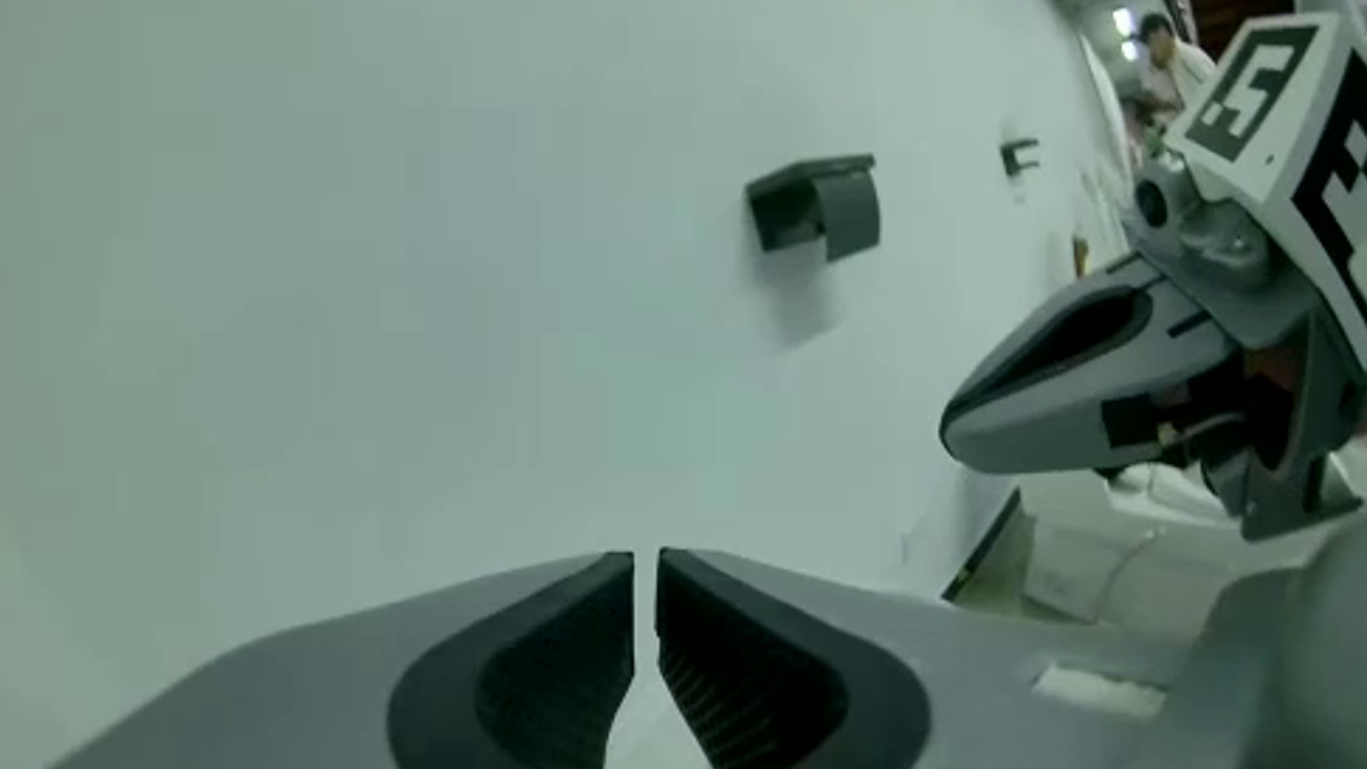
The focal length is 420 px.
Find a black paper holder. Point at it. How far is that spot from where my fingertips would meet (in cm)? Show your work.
Where the fingertips would meet: at (682, 529), depth ≈ 11.0 cm
Black paper holder: at (815, 207), depth ≈ 49.1 cm
Ahead = object depth − fingertip depth = 49.1 − 11.0 = 38.1 cm
Right of the fingertips ≈ 19.1 cm
Down from the fingertips ≈ -20.9 cm
Total distance = √(ahead² + right² + down²) = √(38.1² + 19.1² + (-20.9)²) = 47.5 cm
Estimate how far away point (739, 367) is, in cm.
55.6
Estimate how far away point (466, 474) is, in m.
0.406
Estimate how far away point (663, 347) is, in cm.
50.5
